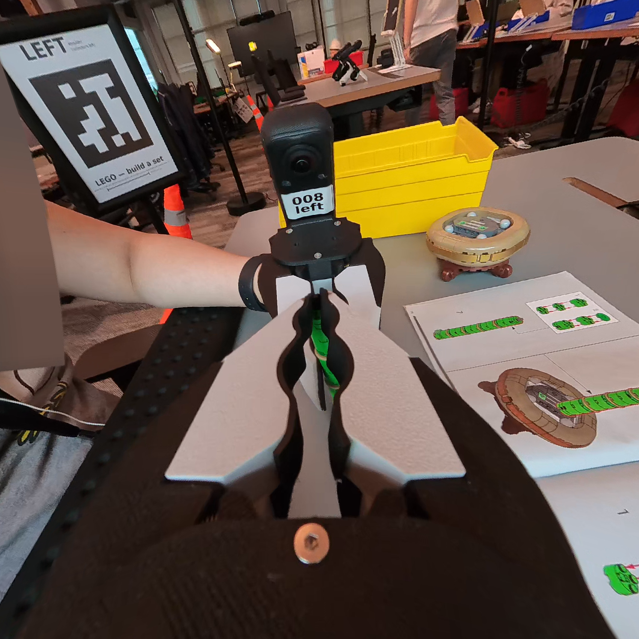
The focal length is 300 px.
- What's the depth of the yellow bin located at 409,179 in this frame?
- 16.0 in
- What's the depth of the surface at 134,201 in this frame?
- 29.0 in
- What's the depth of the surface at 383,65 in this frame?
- 78.5 in
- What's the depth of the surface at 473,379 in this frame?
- 9.8 in
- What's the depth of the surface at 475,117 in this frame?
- 150.1 in
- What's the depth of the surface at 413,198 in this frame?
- 16.8 in
